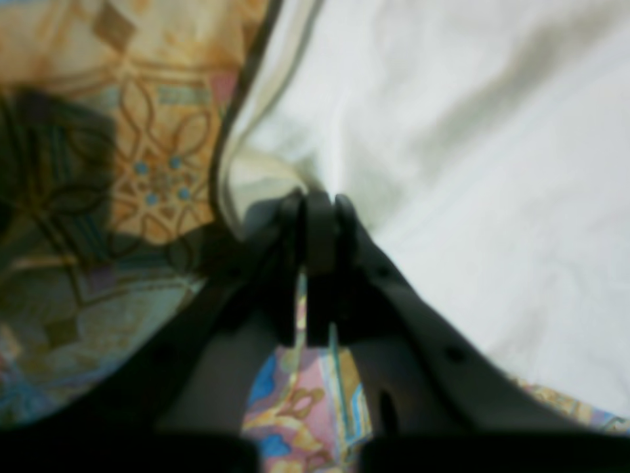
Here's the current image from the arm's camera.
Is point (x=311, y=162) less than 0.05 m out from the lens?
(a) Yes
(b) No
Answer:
b
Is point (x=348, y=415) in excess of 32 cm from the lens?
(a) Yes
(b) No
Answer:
b
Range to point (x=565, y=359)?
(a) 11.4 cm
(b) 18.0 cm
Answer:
b
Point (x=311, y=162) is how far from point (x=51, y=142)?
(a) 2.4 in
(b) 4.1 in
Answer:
a
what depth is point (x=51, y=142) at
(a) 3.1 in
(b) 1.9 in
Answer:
a
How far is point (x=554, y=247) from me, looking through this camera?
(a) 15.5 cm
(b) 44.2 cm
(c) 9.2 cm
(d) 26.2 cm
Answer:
a
